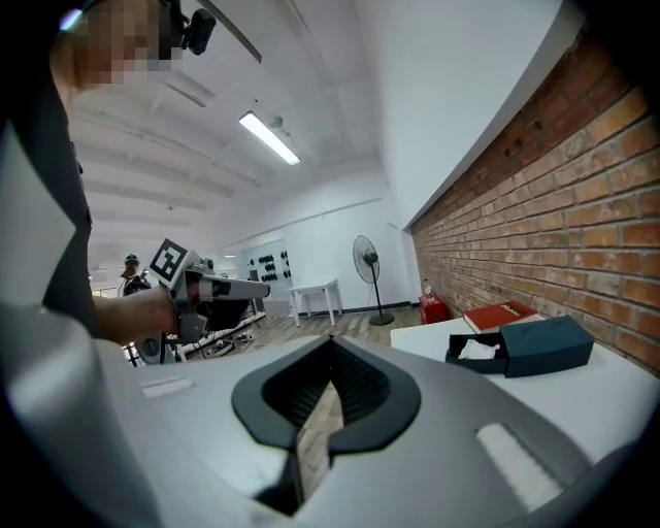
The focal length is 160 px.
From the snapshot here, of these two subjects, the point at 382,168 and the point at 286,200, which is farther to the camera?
the point at 286,200

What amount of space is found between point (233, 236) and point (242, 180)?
163.2 centimetres

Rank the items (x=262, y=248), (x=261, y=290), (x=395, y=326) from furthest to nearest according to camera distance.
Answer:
1. (x=262, y=248)
2. (x=395, y=326)
3. (x=261, y=290)

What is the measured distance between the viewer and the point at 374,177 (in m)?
2.83

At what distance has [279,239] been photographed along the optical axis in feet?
11.84

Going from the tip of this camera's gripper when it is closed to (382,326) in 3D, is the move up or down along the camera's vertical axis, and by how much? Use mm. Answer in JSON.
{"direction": "down", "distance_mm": 977}

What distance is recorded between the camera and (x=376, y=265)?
8.604ft

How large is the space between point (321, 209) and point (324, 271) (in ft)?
4.32

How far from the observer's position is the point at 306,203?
329.6 centimetres

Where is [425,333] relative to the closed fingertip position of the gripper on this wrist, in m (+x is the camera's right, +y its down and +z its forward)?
(0.376, 0.241, 0.430)

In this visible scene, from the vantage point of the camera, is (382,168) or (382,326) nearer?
(382,326)

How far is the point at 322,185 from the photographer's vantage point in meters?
3.16

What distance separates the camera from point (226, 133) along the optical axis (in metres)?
1.76

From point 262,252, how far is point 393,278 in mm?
3185

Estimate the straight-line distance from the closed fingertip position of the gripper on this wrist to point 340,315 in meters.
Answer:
3.26

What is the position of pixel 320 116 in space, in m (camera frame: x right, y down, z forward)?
(-0.193, -2.145, 1.814)

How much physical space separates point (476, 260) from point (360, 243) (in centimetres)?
192.1

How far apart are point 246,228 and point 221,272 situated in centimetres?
188.4

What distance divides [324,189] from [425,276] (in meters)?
2.59

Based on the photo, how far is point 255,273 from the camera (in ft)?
12.89

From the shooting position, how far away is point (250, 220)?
384.9 centimetres

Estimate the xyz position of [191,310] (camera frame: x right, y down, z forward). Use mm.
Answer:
(-198, 71, 167)

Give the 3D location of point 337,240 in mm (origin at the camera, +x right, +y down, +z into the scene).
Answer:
(92, -398, 3135)

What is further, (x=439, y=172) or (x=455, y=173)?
(x=439, y=172)

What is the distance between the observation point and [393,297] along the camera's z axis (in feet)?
9.38

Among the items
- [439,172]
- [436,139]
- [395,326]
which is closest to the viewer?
[436,139]

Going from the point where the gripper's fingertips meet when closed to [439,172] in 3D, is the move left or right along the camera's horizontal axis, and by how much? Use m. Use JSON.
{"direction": "right", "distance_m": 0.641}
